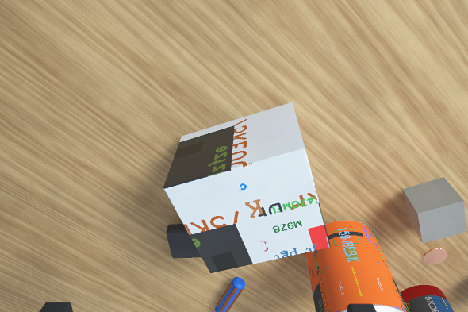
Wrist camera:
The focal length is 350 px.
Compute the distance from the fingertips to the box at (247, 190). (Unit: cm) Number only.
11.5
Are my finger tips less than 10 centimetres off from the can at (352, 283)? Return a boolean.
False
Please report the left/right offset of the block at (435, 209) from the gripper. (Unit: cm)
right by 17.8
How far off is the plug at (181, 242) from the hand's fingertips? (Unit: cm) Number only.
22.9
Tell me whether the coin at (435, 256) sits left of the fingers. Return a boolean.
False
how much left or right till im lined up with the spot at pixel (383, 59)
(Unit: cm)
right by 12.1
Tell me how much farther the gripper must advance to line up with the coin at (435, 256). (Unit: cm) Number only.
21.3
